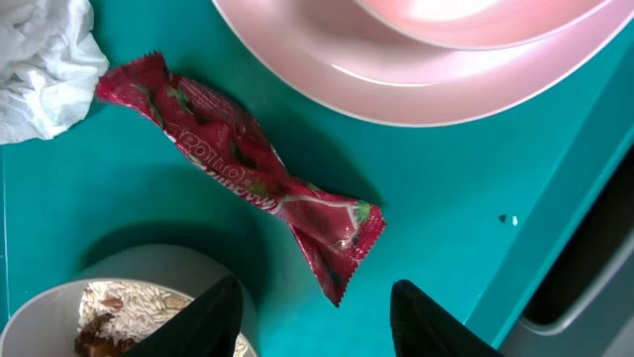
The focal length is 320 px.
Q1. Is the closest approach of the TCP's axis to the red snack wrapper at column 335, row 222 within 40 millimetres?
1: Yes 2: No
A1. 1

Q2. What depth does the camera see the red snack wrapper at?
1: 307 millimetres 2: 152 millimetres
A2. 2

Q3. Along the approach vector, what's the offset from the TCP to the white napkin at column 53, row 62?
1: 59 millimetres 2: 41 millimetres
A3. 1

Q4. End effector frame, image vertical: up or down toward the white napkin?
1: up 2: down
A4. 1

Q5. How far should you strafe to line up with the white napkin?
1: 101 millimetres to the right 2: 101 millimetres to the left
A5. 2

